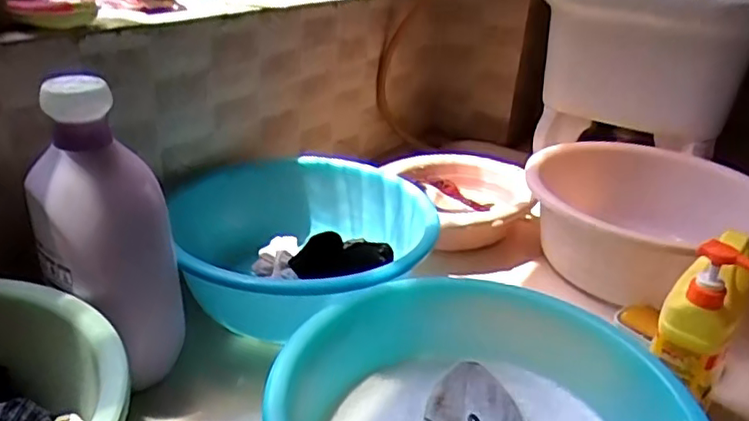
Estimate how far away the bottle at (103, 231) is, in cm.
64.9
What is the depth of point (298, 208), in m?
0.79
